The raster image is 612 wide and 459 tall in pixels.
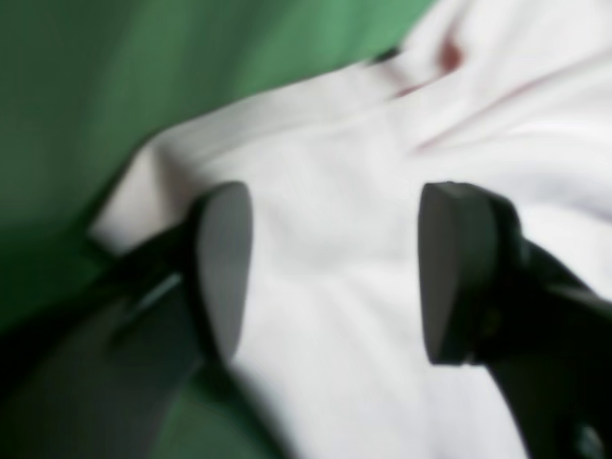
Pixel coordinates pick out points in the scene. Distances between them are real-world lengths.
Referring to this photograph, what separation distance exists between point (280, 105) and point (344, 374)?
121mm

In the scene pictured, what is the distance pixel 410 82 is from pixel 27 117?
0.15m

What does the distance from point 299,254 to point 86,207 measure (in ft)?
0.26

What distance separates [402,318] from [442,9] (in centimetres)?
15.0

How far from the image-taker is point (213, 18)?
162mm

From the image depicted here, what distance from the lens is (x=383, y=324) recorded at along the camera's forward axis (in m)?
0.20

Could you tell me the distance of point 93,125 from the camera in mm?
149

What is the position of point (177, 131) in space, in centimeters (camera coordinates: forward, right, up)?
(15.8, -4.5, 3.5)

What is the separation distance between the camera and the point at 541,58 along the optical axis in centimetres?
21.9

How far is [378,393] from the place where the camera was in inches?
8.11

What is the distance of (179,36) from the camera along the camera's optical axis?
157 millimetres

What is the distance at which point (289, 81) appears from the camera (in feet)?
0.58

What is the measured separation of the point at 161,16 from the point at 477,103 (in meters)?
0.14

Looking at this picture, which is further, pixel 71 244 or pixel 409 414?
pixel 409 414

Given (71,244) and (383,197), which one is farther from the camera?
(383,197)

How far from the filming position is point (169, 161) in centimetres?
15.6

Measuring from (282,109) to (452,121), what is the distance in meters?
0.08

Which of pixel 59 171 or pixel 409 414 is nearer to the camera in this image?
pixel 59 171

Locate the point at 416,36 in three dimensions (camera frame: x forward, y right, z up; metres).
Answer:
(0.198, 0.052, 0.090)

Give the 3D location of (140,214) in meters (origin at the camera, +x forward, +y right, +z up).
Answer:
(0.153, -0.056, 0.005)

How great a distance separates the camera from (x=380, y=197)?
19.0 centimetres
